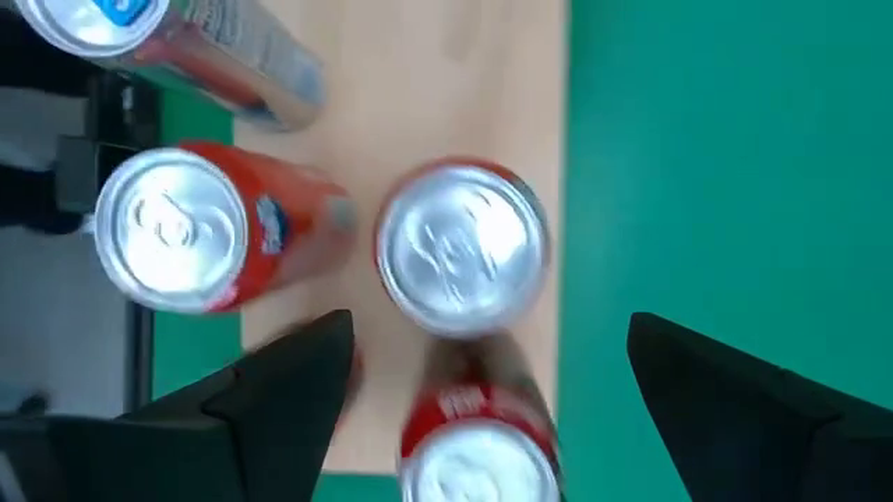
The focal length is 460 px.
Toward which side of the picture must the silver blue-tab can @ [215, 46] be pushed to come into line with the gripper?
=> right
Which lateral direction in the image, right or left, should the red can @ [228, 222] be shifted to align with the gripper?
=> right
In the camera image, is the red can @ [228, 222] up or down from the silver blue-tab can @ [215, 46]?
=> down
